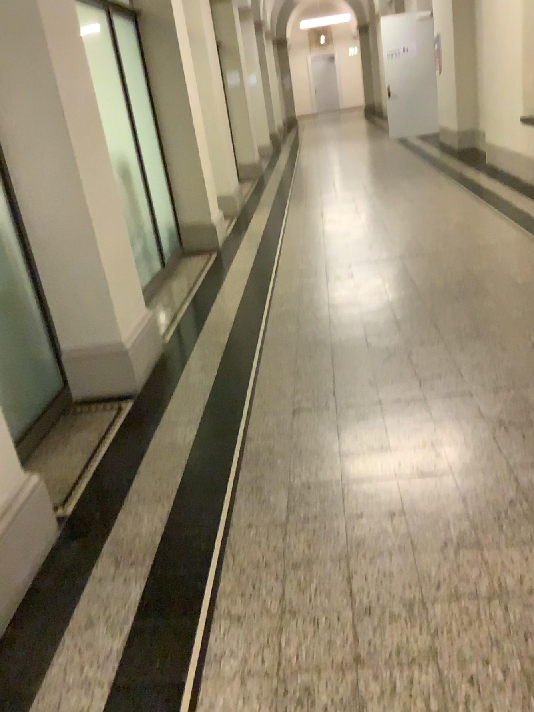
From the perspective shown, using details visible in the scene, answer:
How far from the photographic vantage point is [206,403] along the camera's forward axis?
327cm

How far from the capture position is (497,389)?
9.70ft

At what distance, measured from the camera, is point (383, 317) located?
13.5ft

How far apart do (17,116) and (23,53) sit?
27 cm

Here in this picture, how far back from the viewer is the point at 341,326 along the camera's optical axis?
160 inches

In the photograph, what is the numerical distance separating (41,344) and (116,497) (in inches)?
40.9

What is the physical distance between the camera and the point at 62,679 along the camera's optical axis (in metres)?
1.76

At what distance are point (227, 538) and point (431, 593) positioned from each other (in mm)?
723

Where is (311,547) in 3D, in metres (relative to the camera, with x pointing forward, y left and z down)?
(2.12, -0.15, 0.64)

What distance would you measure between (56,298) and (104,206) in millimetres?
551

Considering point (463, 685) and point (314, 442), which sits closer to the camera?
point (463, 685)

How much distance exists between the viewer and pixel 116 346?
10.9ft

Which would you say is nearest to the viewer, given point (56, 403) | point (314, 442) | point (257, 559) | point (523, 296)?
point (257, 559)

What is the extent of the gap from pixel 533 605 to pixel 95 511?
1593 mm

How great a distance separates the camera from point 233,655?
1756 millimetres

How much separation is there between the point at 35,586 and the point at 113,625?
373mm

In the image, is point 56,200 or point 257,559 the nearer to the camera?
point 257,559

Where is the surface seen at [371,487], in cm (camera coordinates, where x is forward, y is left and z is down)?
(239, -39, 49)

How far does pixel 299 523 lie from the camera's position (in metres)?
2.25

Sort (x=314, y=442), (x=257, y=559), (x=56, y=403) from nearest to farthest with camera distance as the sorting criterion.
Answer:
1. (x=257, y=559)
2. (x=314, y=442)
3. (x=56, y=403)

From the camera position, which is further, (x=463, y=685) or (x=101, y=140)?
(x=101, y=140)

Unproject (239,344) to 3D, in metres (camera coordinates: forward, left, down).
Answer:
(4.02, 0.18, -0.08)

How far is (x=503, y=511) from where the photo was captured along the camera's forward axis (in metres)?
2.14
